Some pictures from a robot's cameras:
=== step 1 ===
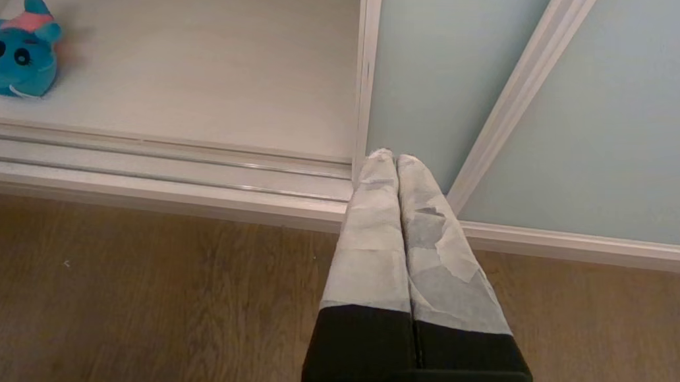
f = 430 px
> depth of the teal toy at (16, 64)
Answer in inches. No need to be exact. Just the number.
29
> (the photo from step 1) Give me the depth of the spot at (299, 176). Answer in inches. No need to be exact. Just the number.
29
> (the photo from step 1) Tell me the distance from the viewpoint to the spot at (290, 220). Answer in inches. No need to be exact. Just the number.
30
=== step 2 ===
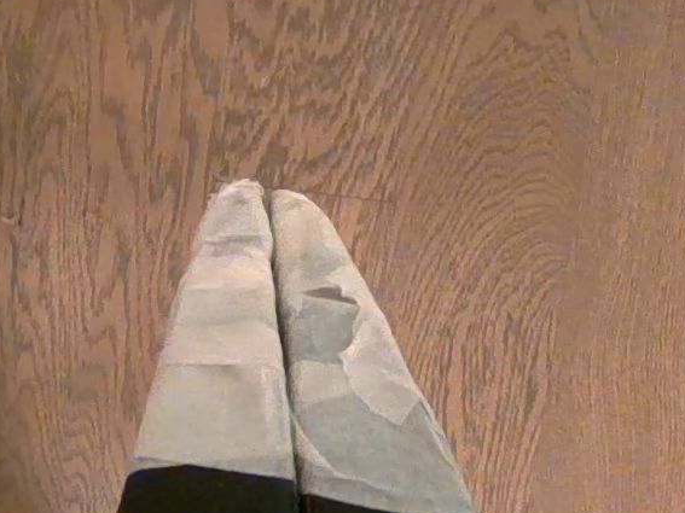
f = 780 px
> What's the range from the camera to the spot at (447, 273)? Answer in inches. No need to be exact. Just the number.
24
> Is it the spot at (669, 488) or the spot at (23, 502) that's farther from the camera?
spot at (669, 488)
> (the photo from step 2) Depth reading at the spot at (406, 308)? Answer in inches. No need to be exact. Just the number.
24
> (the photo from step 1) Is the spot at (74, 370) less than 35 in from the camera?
yes
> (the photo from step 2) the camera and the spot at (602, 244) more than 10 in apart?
yes
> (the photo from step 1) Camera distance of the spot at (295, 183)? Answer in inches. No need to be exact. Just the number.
29
